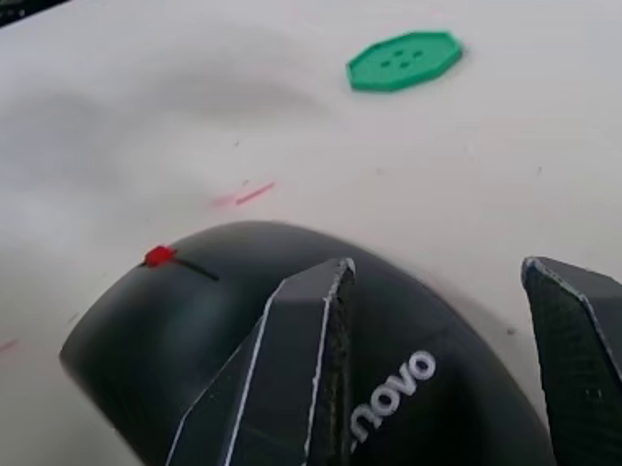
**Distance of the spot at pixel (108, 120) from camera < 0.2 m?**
No

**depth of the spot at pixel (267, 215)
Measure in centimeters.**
That's 19.7 cm.

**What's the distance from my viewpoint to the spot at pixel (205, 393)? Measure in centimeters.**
I'd estimate 6.9 cm.

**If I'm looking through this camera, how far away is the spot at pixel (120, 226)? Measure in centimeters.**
Somewhere near 22.2 cm.

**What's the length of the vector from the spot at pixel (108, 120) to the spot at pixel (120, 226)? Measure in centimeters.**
The distance is about 10.9 cm.

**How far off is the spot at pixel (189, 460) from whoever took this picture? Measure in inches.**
Around 2.4 in.

